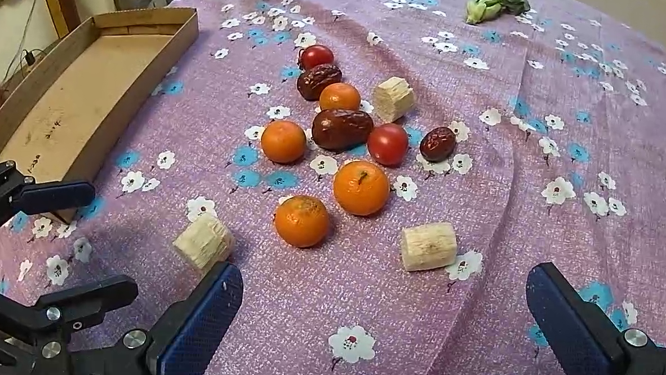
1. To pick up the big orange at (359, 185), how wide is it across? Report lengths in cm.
3.7 cm
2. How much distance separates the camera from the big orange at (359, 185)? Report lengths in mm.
215 mm
